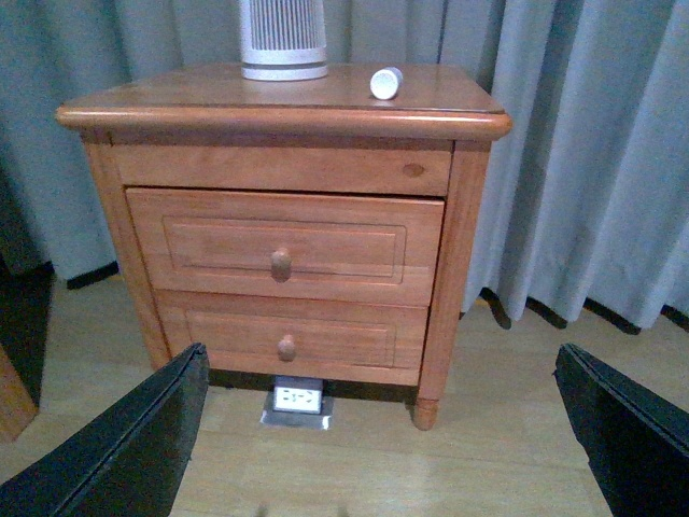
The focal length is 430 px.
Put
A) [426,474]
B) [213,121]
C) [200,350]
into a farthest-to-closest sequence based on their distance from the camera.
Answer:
[426,474], [213,121], [200,350]

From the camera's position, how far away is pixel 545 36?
26.69 inches

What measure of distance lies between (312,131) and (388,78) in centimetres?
10.0

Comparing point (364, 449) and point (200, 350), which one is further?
point (364, 449)

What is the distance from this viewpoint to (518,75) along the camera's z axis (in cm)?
69.3

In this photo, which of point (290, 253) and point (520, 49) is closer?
point (290, 253)

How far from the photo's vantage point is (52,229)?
932 millimetres

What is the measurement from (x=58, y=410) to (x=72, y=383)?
0.060 meters

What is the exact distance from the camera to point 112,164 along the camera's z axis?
1.654 ft

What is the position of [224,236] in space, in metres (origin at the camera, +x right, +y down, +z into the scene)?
(-0.151, -0.034, 0.540)

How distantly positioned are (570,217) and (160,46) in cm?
82.7

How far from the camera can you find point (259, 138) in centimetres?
46.9

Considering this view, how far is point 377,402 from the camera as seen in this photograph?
75.1 cm

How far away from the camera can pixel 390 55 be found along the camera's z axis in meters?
0.741

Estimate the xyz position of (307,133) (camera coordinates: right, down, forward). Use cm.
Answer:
(-3.9, -13.8, 45.2)

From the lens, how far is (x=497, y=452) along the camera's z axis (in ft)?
2.183

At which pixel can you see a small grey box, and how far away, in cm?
(294,403), 72.6 cm

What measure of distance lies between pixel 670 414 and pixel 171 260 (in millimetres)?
572
